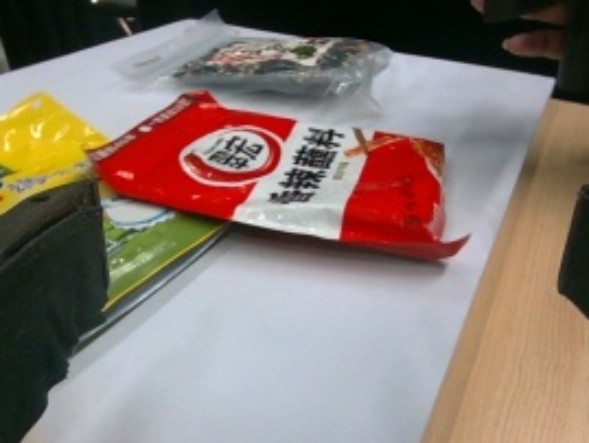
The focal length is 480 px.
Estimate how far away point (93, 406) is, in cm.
18.3
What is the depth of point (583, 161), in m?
0.39
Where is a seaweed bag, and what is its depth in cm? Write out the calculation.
Pixel: (342, 183)
Edge pixels: (123, 136), (442, 205)
Apparent size = sqrt((442 - 123)^2 + (205 - 136)^2) = 326 px
Actual size: about 21.0 cm
Depth = focal length * actual size / apparent size = 480 * 21.0 / 326 = 30.9 cm
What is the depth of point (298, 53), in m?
0.45
